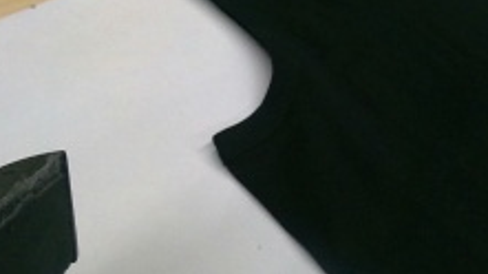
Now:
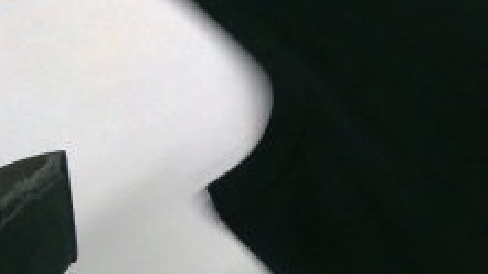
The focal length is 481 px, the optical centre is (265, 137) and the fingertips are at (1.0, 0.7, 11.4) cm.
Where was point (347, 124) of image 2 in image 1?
[336, 94]
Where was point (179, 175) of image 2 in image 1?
[191, 131]
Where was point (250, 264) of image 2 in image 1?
[246, 199]
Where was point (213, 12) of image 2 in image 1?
[227, 9]
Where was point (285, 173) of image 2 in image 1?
[280, 129]
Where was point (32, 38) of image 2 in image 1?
[75, 29]
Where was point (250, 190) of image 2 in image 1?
[250, 142]
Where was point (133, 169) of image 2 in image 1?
[152, 127]
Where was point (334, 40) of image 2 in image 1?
[330, 31]
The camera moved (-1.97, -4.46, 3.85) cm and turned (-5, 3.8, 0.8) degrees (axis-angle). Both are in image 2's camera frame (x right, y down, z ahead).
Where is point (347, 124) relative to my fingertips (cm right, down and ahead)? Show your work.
In image 1: (336, 94)
Lens distortion: small
With the camera's turn undone = (336, 94) rotated by (5, -3.8, -0.8) degrees = (303, 51)
Shift in y = 51 − 124 = -73 px
Pixels from centre = 51 − 137 = -86 px
Depth = (focal length × move down − pixels from centre × move ahead) ÷ shift = (481 × (-4.46) − (-86) × 3.85) ÷ (-73) = (-2145.26 − (-331.1)) ÷ (-73) = -1814.16 ÷ (-73) = 24.9 cm
Right of the camera = (x − centre x) × depth ÷ focal length = (347 − 265) × 24.9 ÷ 481 = 4.2 cm
Down from the camera = (y − centre y) × depth ÷ focal length = (124 − 137) × 24.9 ÷ 481 = -0.7 cm
From the fingertips = (right, down, depth) − fingertips = (4.2, -0.7, 24.9) − (1.0, 0.7, 11.4) = (3.2, -1.4, 13.5) cm
Between the fingers? no
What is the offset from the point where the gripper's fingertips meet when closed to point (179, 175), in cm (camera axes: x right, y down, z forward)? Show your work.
In image 1: (191, 131)
Lens distortion: small
With the camera's turn undone = (191, 131) rotated by (5, -3.8, -0.8) degrees = (157, 90)
Shift in y = 90 − 175 = -85 px
Pixels from centre = 90 − 137 = -47 px
Depth = (focal length × move down − pixels from centre × move ahead) ÷ shift = (481 × (-4.46) − (-47) × 3.85) ÷ (-85) = (-2145.26 − (-180.95)) ÷ (-85) = -1964.31 ÷ (-85) = 23.1 cm
Right of the camera = (x − centre x) × depth ÷ focal length = (179 − 265) × 23.1 ÷ 481 = -4.1 cm
Down from the camera = (y − centre y) × depth ÷ focal length = (175 − 137) × 23.1 ÷ 481 = 1.8 cm
From the fingertips = (right, down, depth) − fingertips = (-4.1, 1.8, 23.1) − (1.0, 0.7, 11.4) = (-5.1, 1.1, 11.7) cm
Between the fingers? no
